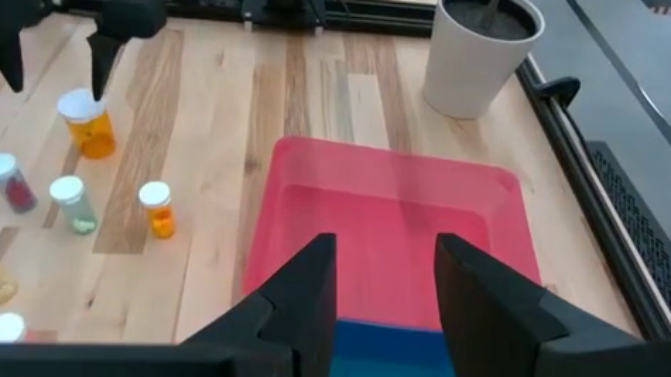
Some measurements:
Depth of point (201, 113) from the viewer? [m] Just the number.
0.615

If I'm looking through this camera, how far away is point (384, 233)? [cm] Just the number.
50.4

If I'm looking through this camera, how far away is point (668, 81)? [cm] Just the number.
259.4

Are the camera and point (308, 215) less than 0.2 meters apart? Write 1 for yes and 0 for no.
0

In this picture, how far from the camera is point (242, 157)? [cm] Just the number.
56.3

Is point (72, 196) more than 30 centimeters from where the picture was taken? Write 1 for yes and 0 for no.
1

